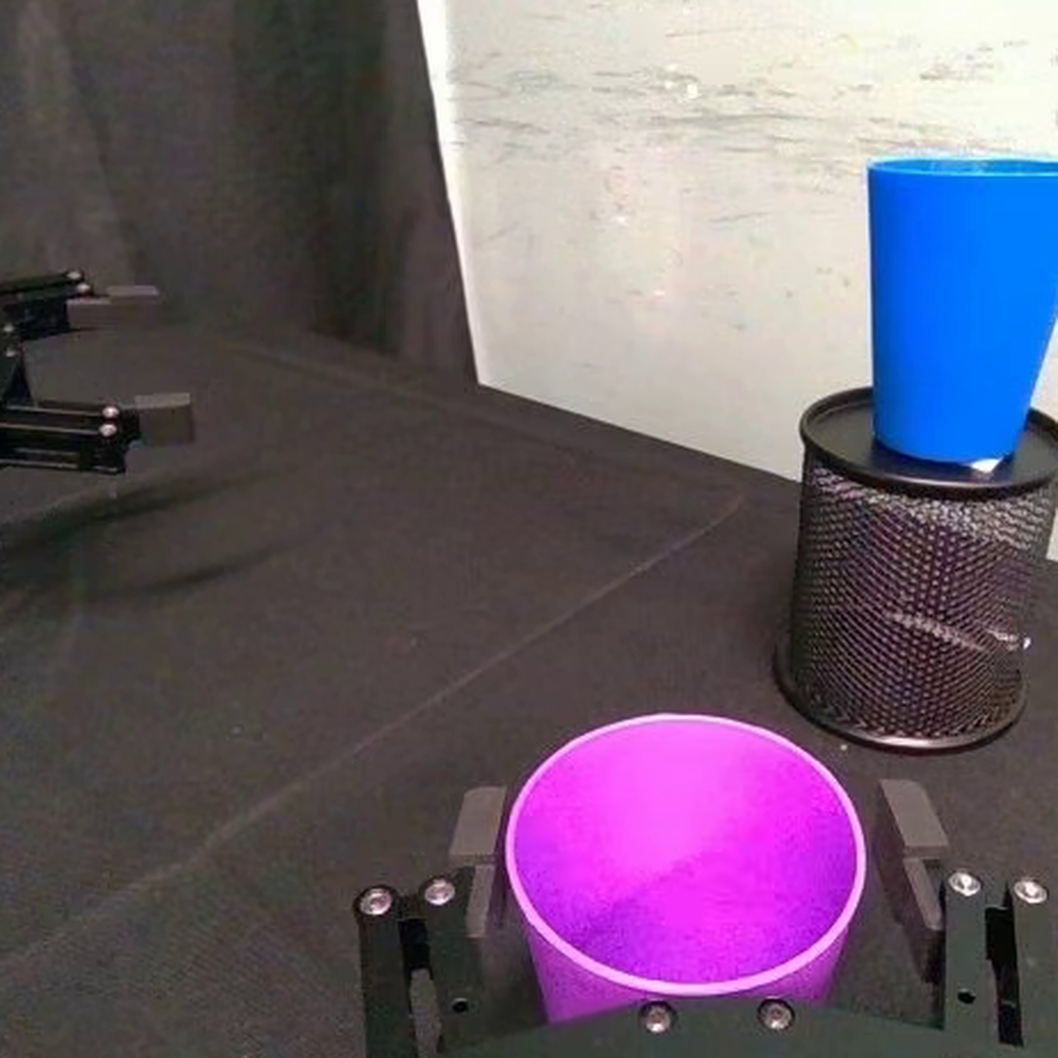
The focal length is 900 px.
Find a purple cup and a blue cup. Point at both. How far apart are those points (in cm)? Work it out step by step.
Purple cup: pixel (686, 855), depth ≈ 19.5 cm
Blue cup: pixel (976, 238), depth ≈ 23.5 cm
Offset in the image plane ≈ 16.7 cm
Depth offset = 23.5 - 19.5 = 4.0 cm
Total distance = √(offset in the image plane² + depth offset²) = √(16.7² + 4.0²) = 17.2 cm
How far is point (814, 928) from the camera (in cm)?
17.4
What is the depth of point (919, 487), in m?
0.255
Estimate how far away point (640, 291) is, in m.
0.891
